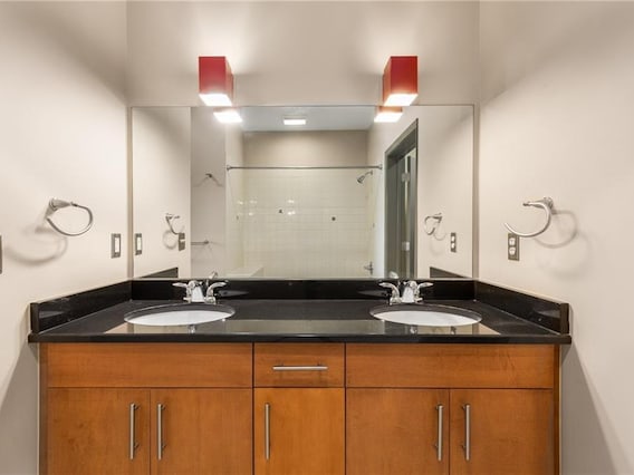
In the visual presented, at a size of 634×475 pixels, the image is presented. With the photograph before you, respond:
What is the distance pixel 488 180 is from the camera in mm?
1648

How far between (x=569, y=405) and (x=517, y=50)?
129 centimetres

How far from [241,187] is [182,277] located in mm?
532

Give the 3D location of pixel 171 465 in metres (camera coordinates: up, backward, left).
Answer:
(-0.75, -1.15, 0.48)

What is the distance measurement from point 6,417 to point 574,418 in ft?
5.72

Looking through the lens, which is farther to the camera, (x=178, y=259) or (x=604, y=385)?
(x=178, y=259)

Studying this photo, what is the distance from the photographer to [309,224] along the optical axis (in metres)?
1.75

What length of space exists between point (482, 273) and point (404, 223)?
425 mm

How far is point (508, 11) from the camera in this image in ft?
4.92

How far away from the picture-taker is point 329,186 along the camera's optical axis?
1.76 metres

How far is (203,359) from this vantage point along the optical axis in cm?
116

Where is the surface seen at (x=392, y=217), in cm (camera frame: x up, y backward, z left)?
(10, -179, -37)

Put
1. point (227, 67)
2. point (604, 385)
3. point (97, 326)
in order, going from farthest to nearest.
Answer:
point (227, 67) → point (97, 326) → point (604, 385)

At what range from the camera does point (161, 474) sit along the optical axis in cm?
116

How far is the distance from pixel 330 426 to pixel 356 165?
3.74 ft

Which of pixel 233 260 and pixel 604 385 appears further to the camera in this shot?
pixel 233 260

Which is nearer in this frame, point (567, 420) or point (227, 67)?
point (567, 420)

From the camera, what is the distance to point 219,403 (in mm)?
1160

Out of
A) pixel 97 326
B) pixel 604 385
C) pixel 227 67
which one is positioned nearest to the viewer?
pixel 604 385

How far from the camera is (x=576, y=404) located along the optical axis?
1139mm

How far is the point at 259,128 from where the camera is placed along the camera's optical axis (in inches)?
68.0

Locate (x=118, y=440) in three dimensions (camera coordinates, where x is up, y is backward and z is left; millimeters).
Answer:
(-671, -1151, 654)

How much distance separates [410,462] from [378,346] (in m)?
0.39
